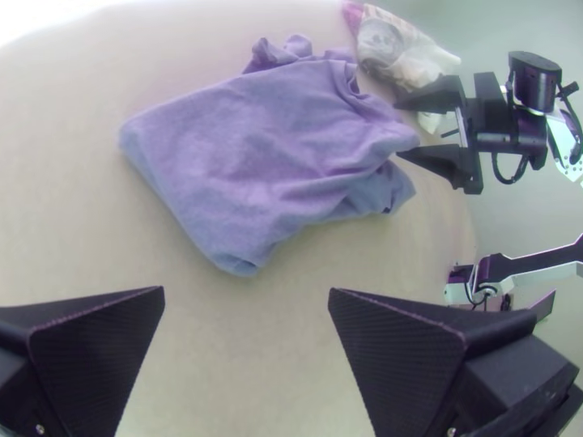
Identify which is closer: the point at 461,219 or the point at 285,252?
the point at 285,252

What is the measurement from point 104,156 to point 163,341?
0.163 metres

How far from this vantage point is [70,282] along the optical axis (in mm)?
158

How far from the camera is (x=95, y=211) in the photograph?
0.180 metres

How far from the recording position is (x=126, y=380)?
0.067m

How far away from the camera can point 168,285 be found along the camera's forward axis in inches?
8.17

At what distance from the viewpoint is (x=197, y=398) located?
0.202 m

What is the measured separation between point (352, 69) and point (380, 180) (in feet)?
0.448

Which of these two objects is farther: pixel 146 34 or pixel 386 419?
pixel 146 34

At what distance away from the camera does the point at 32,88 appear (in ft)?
0.486

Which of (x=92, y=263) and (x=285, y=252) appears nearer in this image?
(x=92, y=263)

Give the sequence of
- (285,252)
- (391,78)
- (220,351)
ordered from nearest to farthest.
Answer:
1. (220,351)
2. (285,252)
3. (391,78)

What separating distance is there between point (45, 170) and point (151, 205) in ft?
0.323

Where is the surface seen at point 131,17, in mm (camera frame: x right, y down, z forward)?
(-167, -231, 214)

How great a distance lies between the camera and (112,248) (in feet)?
0.605

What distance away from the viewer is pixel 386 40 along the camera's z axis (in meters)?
0.435

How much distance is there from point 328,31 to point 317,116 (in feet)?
0.884

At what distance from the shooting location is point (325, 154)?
0.291m

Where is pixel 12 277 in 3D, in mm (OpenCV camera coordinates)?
(-207, 45, 127)

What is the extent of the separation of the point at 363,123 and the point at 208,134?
0.582ft

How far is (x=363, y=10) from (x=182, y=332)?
24.78 inches

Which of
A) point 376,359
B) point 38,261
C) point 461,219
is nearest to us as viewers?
point 376,359

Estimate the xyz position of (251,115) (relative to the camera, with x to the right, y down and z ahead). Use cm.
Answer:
(-3.4, -9.4, 24.0)
